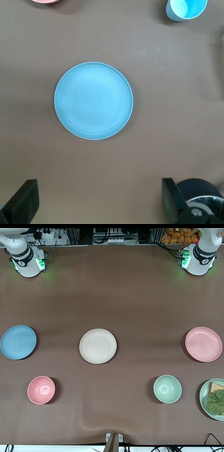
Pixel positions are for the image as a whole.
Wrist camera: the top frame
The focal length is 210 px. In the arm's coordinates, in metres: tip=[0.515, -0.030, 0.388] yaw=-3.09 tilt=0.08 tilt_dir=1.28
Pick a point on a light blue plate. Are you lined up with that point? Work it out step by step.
Light blue plate: at (94, 100)
Going straight down, the gripper lands at: (112, 99)
Error right in the picture ≈ -0.049 m
Error up in the picture ≈ -0.002 m
Picture right, in the arm's axes = (cos(yaw), sin(yaw)) = (cos(-3.09), sin(-3.09)) = (-0.999, -0.052)
Picture up, in the arm's axes = (-sin(yaw), cos(yaw)) = (0.052, -0.999)
Move = error right × picture right + error up × picture up = -0.049 × (-0.999, -0.052) + (-0.002) × (0.052, -0.999) = (0.049, 0.005) m
Goal = tip + move = (0.515, -0.030) + (0.049, 0.005) = (0.564, -0.025) m
Length of the move = √(0.049² + 0.005²) = 0.049 m
Lined up (within 0.02 m)? 0.049 ≥ 0.02, so no
